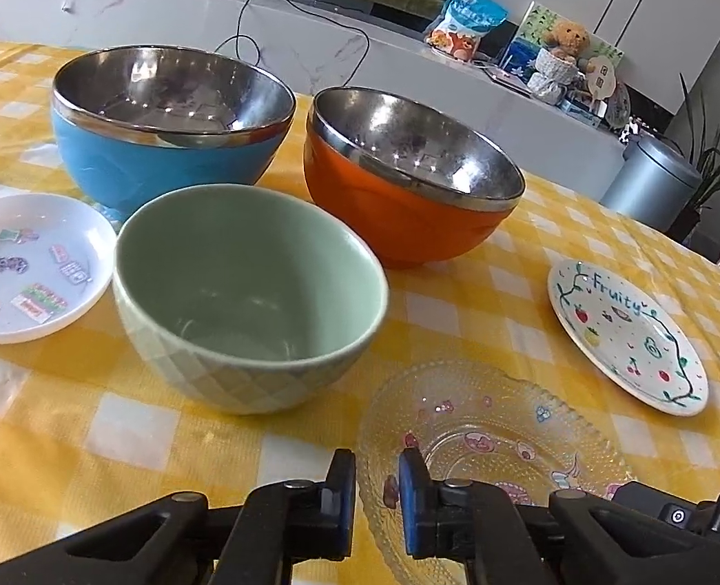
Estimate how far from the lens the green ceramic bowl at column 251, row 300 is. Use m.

Close to 0.216 m.

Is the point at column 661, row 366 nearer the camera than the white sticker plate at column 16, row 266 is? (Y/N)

N

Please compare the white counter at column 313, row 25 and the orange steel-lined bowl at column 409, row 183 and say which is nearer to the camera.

The orange steel-lined bowl is the nearer one.

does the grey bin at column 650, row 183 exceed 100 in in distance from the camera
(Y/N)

N

